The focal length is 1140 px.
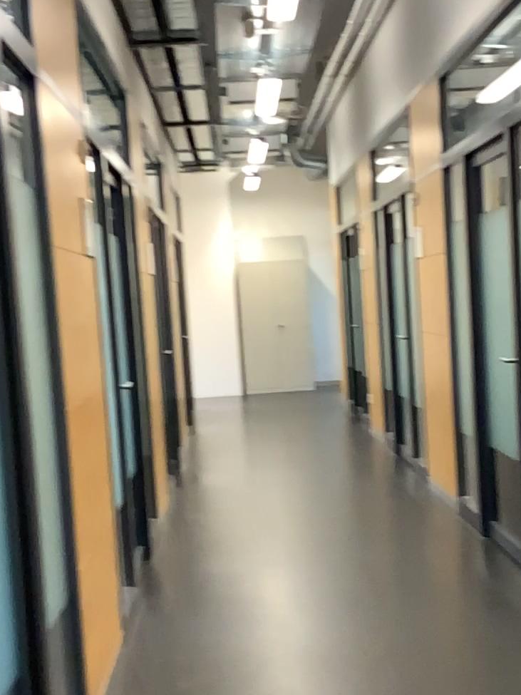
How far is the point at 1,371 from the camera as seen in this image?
8.73 feet

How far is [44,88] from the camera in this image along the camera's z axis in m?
3.53

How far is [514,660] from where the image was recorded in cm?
405

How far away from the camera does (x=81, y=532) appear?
12.1 ft

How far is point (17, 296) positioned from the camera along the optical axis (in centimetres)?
302

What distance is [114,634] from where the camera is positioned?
4217 millimetres
